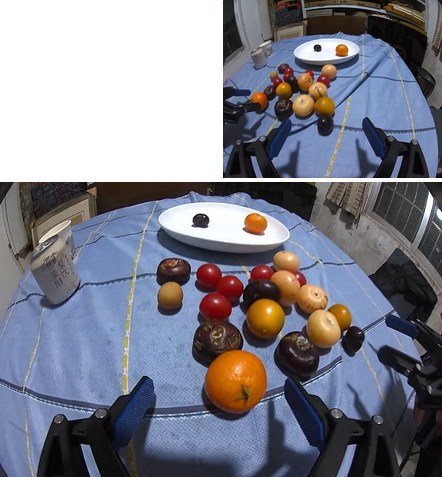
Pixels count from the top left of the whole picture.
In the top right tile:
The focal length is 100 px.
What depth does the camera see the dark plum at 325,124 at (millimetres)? Close to 143 millimetres.
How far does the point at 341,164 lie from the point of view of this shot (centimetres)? Roughly 11.6 centimetres.
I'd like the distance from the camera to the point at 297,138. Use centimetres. Maybe 14.8 centimetres.
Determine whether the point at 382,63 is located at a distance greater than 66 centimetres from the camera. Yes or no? no
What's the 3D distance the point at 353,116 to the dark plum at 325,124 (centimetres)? They're about 6.5 centimetres apart.
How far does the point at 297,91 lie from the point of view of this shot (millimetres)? It's 234 millimetres away.
